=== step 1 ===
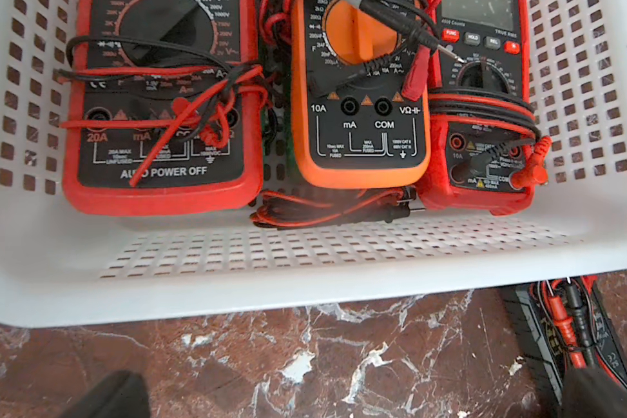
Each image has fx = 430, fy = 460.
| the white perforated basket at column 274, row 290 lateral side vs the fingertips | left |
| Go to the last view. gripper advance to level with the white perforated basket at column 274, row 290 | 74 millimetres |
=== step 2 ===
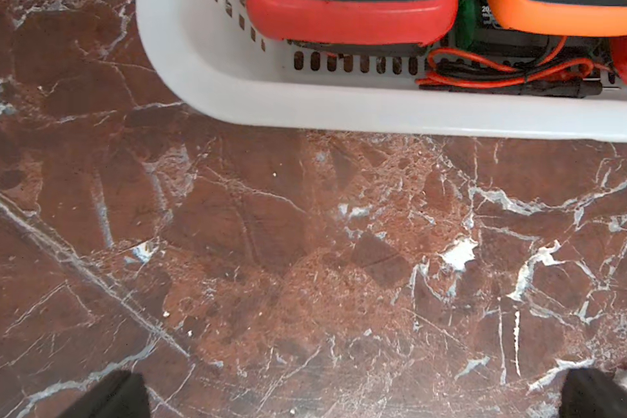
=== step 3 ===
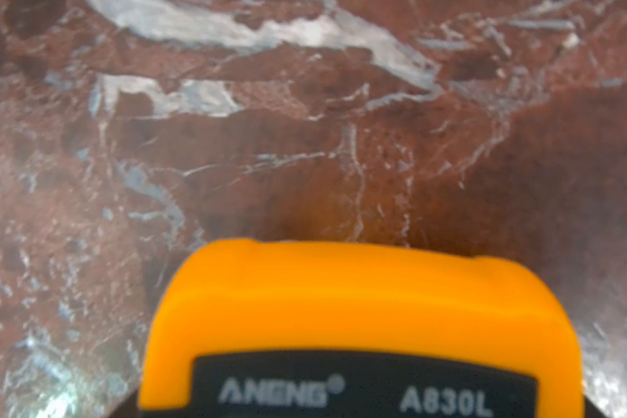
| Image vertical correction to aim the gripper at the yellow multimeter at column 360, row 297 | up |
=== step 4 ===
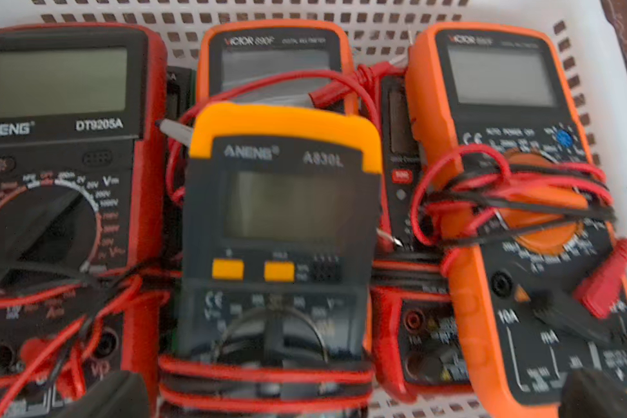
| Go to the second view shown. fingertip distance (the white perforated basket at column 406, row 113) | 80 millimetres |
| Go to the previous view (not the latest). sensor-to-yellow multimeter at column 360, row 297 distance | 65 millimetres |
